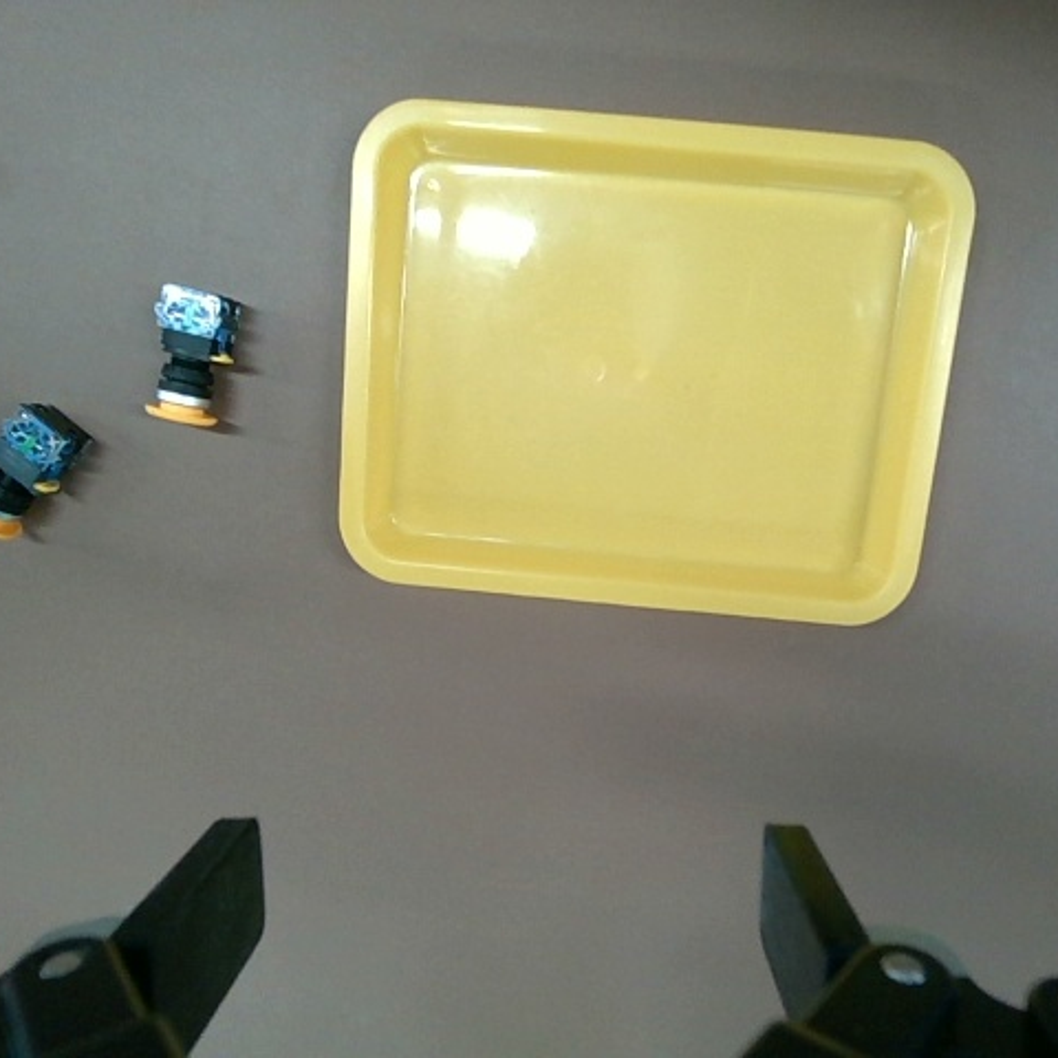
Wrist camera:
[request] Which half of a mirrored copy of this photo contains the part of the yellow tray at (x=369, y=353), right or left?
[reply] right
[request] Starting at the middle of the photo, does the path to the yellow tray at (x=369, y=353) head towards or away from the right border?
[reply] away from
